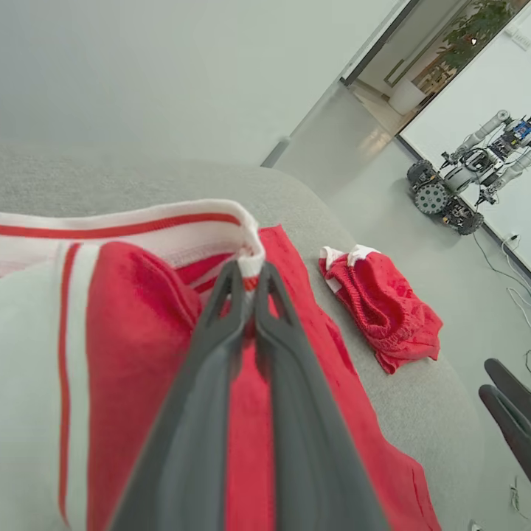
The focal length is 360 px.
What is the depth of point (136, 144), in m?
0.79
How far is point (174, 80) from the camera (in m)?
0.71
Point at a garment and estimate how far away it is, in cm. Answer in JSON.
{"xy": [400, 323], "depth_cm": 36.3}
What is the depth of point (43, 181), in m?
0.28
